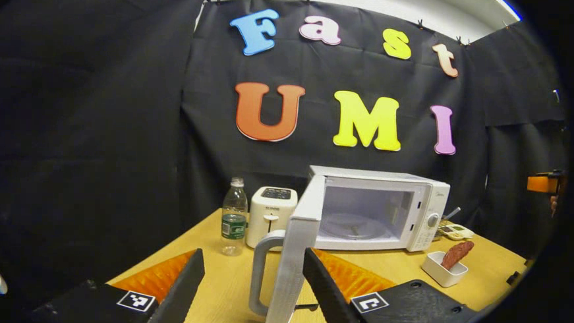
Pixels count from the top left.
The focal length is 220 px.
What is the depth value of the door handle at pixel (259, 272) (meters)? Approximately 0.22 m
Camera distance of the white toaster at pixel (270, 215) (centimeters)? Approximately 49 cm
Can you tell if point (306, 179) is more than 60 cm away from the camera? Yep
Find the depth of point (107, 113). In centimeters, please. Approximately 49 cm
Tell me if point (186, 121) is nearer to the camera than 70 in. Yep
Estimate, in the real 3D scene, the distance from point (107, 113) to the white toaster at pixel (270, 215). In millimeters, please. Approximately 638 mm
